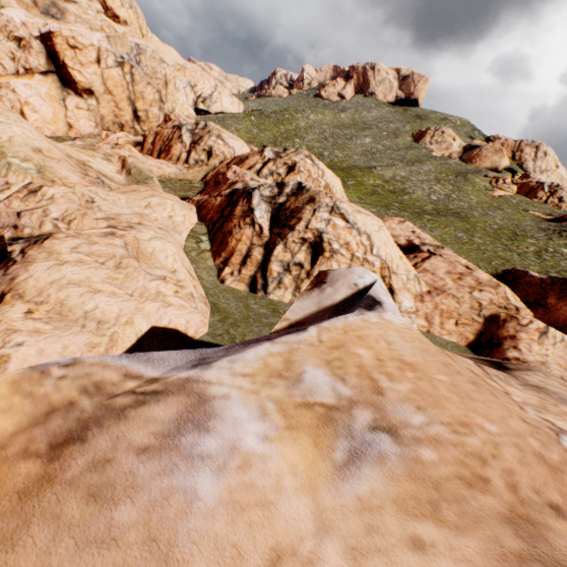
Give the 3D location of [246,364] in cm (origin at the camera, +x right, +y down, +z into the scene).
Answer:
(-47, 99, 406)

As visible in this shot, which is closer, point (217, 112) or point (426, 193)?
point (426, 193)

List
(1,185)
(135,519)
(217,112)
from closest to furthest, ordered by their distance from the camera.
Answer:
(135,519) → (1,185) → (217,112)

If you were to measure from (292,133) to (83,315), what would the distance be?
72675mm

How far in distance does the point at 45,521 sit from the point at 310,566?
1.84 m

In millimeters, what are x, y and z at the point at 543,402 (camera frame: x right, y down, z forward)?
(3813, 1739, 5015)

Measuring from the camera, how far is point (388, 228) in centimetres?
2725

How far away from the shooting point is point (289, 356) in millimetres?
4385

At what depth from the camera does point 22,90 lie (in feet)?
141

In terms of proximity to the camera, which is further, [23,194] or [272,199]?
[272,199]

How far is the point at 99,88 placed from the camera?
4963 centimetres

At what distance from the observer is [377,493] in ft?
9.23

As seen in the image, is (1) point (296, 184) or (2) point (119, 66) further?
(2) point (119, 66)

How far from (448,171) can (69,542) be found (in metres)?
76.3

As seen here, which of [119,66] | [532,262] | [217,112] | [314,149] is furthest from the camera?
[217,112]

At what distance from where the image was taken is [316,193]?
67.8ft

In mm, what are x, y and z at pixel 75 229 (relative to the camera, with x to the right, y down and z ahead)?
(-9276, -2453, 14087)

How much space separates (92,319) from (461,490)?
11.4 meters

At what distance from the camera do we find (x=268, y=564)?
7.54ft

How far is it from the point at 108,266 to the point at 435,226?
116ft

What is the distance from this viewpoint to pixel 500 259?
109ft

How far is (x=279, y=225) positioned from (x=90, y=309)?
11.8 meters

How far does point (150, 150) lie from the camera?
151 ft
